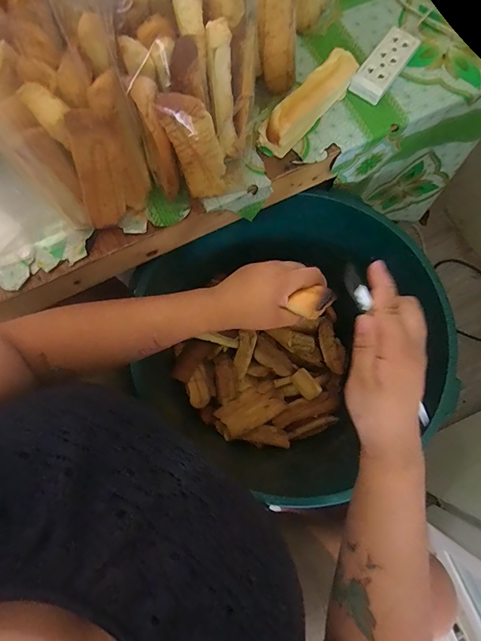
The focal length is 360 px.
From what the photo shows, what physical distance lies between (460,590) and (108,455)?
72.5 centimetres

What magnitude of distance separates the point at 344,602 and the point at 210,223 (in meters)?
0.415

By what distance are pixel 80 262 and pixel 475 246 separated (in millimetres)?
1102

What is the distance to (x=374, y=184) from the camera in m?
0.615

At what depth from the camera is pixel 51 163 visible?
0.332 meters

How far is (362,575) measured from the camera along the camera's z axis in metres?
0.272

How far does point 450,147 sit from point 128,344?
2.029 ft

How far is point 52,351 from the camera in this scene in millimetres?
308

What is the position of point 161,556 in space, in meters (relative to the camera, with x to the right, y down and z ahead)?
(-0.041, 0.124, 0.187)

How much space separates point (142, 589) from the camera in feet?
0.561

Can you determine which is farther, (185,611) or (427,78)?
(427,78)

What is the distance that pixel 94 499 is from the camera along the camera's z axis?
189 millimetres

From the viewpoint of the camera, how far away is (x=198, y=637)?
169mm

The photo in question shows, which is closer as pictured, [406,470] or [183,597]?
[183,597]

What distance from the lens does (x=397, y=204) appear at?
2.413ft

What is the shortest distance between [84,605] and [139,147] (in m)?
0.365

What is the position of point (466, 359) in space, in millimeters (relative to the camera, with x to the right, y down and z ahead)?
(645, 112, 1011)

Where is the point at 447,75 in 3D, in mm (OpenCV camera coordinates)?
(276, -327, 473)

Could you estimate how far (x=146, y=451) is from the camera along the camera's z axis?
0.759ft

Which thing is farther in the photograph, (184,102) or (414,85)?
(414,85)

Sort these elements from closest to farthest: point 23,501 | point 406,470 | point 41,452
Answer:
point 23,501 < point 41,452 < point 406,470

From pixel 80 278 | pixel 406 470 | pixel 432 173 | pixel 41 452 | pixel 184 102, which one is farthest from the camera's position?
pixel 432 173

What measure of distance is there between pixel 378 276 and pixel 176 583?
0.233m
